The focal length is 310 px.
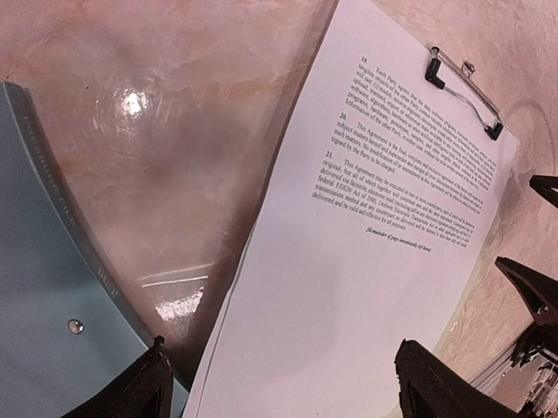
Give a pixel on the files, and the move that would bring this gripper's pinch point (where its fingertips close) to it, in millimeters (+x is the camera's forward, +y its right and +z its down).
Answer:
[375,261], offset (97, 61, -17)

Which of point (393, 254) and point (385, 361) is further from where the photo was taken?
point (385, 361)

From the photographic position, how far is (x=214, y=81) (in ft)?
0.435

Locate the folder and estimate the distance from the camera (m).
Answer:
[44, 331], 0.111 m

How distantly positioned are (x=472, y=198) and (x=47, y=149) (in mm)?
284

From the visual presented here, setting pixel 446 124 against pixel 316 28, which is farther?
pixel 446 124

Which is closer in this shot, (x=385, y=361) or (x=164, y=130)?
(x=164, y=130)

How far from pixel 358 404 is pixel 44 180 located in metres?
0.286

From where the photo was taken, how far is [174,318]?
0.508 feet

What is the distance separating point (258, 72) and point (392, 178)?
0.101 meters

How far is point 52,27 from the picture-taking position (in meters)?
0.098

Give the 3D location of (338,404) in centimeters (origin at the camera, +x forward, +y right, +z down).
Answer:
(22.4, 5.0, 16.6)

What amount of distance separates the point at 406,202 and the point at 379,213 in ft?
0.075

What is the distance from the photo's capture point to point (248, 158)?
14.8 cm

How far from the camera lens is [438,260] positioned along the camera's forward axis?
217 mm

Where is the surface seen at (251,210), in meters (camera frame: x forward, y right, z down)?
(0.155, -0.014, 0.000)

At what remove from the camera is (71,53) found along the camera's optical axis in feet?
0.347

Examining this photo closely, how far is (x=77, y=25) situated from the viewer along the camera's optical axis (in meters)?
0.103

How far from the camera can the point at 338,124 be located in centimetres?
15.8
